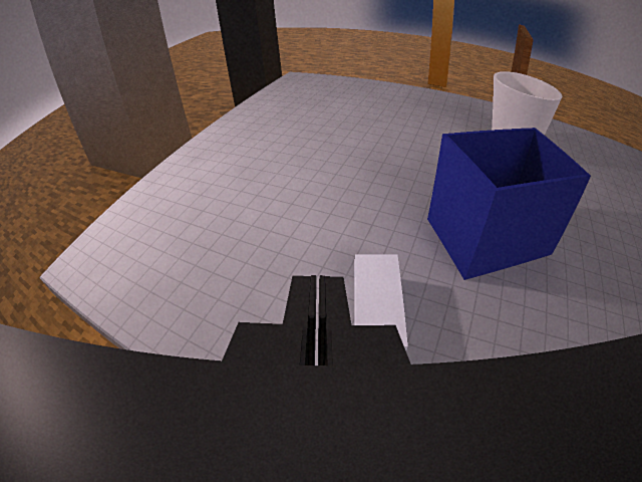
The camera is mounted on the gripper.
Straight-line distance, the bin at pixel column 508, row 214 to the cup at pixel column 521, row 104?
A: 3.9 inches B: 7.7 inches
B
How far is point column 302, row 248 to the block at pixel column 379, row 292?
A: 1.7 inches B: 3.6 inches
B
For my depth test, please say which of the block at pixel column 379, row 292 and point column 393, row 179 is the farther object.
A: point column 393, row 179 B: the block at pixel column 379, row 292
A
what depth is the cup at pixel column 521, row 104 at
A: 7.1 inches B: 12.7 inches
B
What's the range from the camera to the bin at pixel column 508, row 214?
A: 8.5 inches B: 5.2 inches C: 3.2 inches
A
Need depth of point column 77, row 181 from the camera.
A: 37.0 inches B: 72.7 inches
B
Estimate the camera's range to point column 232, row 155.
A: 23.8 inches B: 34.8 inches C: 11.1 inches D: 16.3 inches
D
